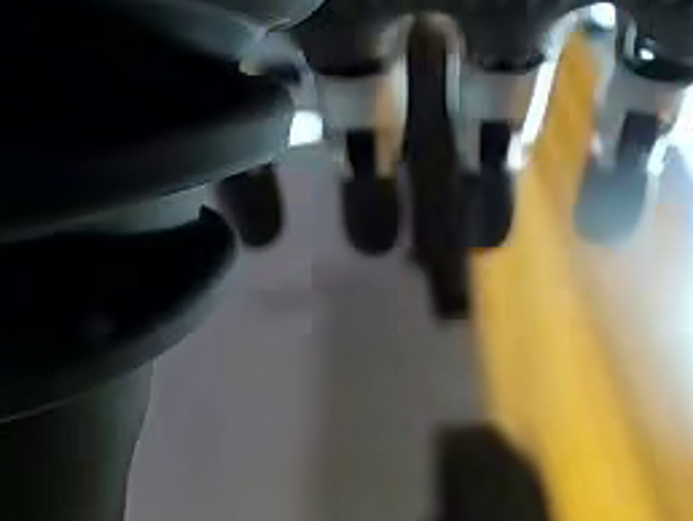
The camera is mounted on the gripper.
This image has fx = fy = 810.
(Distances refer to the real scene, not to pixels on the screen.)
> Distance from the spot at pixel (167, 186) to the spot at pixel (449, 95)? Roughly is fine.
9 centimetres
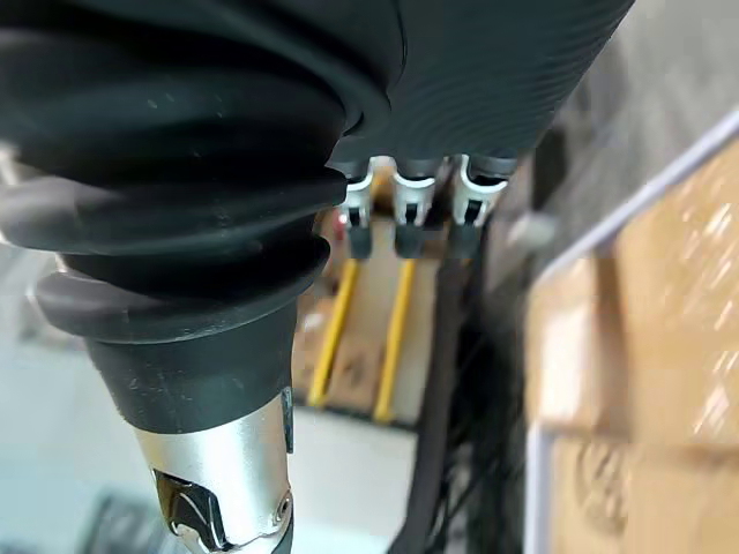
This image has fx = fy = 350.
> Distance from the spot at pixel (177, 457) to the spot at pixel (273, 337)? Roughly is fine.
4 centimetres
